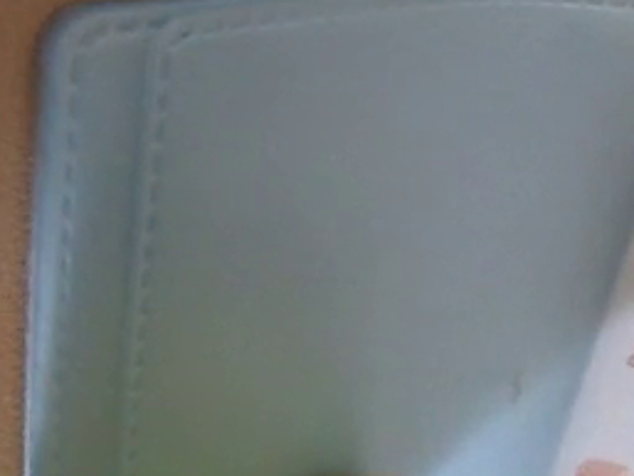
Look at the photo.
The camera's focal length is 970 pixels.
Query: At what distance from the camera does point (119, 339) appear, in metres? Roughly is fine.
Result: That's 0.07m.
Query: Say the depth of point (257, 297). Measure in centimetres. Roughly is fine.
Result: Close to 8cm.
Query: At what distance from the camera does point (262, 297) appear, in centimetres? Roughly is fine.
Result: 8cm, roughly.
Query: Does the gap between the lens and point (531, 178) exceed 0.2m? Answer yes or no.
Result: No.
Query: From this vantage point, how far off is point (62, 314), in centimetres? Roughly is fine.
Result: Looks like 7cm.
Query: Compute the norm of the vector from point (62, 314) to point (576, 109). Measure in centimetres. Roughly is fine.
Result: roughly 5cm
